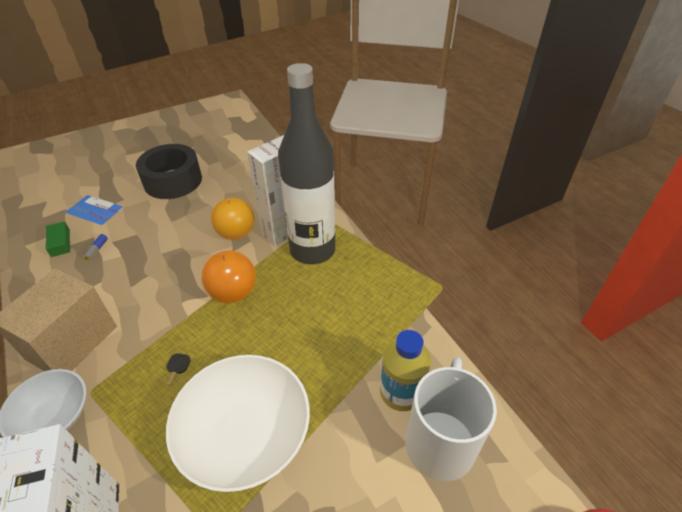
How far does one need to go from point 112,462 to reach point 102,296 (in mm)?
263

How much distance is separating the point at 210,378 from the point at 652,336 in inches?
67.48

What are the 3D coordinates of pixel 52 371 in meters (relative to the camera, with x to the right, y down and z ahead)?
(-0.360, 0.144, 0.594)

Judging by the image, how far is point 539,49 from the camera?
1.54m

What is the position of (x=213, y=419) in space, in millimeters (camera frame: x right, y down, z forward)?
(-154, 197, 574)

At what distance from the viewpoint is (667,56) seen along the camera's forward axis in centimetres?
219.1

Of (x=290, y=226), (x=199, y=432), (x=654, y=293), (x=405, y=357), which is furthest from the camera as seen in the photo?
(x=654, y=293)

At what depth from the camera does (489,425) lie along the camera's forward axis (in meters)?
0.46

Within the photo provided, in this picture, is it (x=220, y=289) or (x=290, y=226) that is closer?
(x=220, y=289)

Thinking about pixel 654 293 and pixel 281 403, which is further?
pixel 654 293

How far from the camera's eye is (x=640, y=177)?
2.36 metres

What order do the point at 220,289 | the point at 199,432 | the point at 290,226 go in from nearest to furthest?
the point at 199,432 → the point at 220,289 → the point at 290,226

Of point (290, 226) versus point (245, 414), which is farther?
point (290, 226)

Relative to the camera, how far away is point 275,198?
2.372 ft

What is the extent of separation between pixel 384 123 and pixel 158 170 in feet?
3.73

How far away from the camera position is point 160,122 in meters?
1.06

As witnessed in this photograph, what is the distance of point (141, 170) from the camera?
85.6 centimetres

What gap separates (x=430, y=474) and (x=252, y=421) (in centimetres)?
21.4

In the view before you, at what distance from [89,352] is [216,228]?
25.5 centimetres

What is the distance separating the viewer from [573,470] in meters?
1.39

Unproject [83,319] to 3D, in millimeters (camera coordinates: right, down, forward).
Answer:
(-333, 82, 616)

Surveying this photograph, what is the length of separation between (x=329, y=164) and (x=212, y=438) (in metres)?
0.37

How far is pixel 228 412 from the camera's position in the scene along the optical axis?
0.58 m
